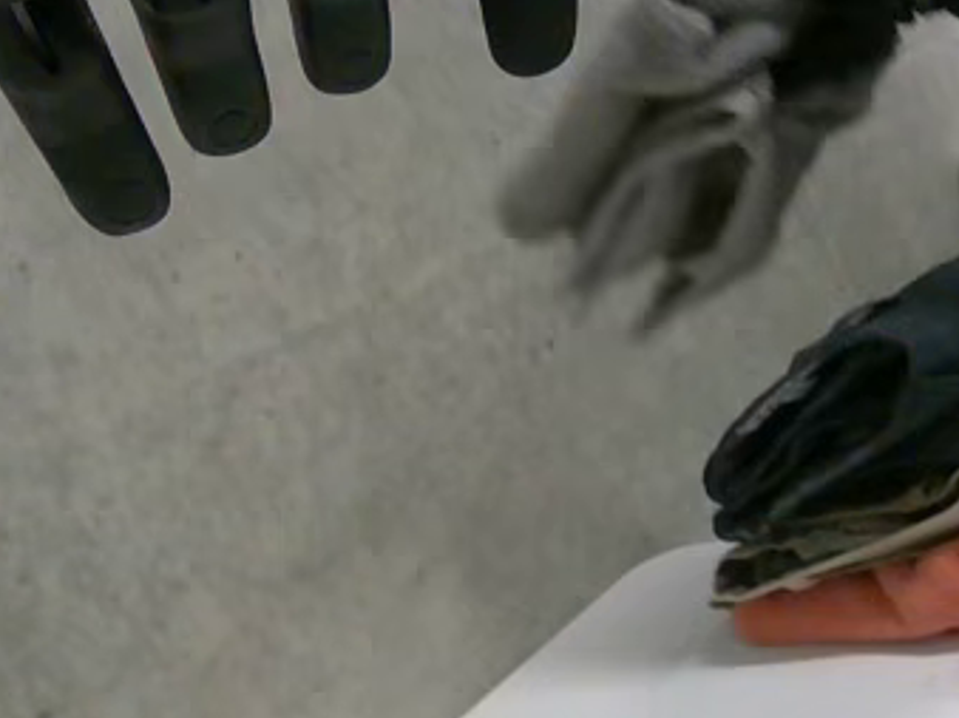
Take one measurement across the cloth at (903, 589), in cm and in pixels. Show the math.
Actual size: about 4.6 cm
Opposite edges: (896, 562), (918, 641)
Size in pixels = sqrt((918 - 896)^2 + (641 - 562)^2) = 82 px
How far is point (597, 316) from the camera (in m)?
1.017
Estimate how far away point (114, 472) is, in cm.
67.6
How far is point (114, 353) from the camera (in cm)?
68.8
